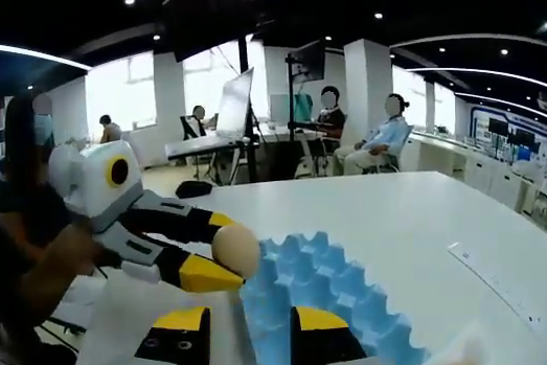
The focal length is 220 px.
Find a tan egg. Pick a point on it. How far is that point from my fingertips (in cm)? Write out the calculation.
Where the fingertips would meet: pixel (268, 294), depth ≈ 12.8 cm
Tan egg: pixel (235, 247), depth ≈ 16.4 cm
Ahead = object depth - fingertip depth = 16.4 - 12.8 = 3.6 cm
Right of the fingertips ≈ -2.2 cm
Down from the fingertips ≈ -2.3 cm
Straight-line distance = sqrt(ahead^2 + right^2 + down^2) = sqrt(3.6^2 + (-2.2)^2 + (-2.3)^2) = 4.8 cm
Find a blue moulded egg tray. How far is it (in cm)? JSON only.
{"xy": [302, 271], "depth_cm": 25.2}
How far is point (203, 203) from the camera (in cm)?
53.4
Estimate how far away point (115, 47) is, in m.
3.04
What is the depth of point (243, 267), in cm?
16.5
